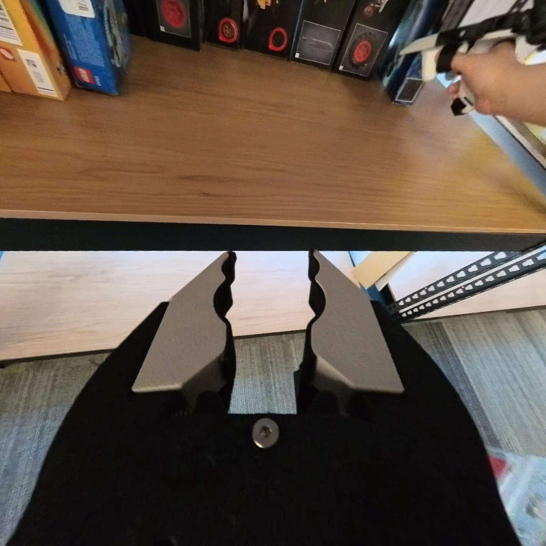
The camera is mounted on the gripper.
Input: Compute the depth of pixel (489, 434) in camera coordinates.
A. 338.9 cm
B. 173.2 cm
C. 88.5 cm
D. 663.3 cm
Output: C.
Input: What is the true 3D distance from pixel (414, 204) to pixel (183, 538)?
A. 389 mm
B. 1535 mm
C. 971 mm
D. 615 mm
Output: A.
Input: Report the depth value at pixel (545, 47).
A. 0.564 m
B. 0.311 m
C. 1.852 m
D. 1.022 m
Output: B.
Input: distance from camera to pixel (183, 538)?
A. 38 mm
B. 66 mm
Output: A.
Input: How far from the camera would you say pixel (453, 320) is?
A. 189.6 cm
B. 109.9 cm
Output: B.
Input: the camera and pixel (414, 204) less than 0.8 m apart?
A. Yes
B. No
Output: A.
